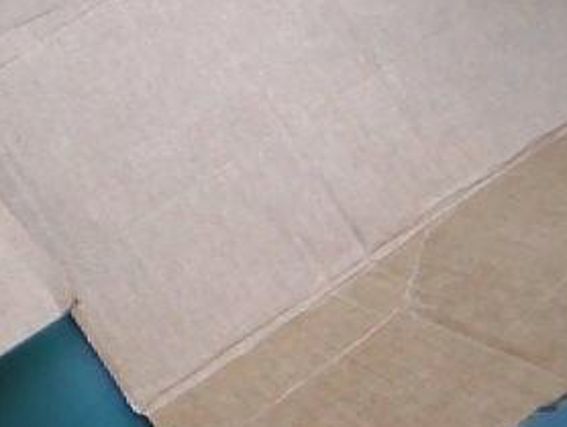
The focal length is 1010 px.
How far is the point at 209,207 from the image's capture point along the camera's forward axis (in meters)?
0.272

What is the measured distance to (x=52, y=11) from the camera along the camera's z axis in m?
0.275

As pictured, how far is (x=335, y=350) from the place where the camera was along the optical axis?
24.1cm

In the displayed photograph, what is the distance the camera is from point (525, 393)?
18.3cm

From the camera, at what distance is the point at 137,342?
0.263 metres

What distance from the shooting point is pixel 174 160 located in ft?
0.897

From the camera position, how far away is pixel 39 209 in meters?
0.265

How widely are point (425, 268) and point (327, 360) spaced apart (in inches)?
1.47

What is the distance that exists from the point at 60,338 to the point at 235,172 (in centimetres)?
6.5

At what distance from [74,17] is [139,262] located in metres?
0.070

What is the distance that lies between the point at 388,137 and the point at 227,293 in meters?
0.063

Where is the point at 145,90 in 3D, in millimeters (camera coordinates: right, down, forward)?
(-38, -33, 275)

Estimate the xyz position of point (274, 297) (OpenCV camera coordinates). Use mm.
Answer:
(-2, 23, 271)

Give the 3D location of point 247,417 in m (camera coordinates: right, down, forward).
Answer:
(-0.008, 0.048, 0.235)

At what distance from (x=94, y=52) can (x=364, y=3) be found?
3.02 inches

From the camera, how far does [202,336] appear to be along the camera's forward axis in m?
0.266

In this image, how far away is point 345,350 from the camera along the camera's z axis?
0.781ft

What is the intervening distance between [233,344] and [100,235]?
0.046m
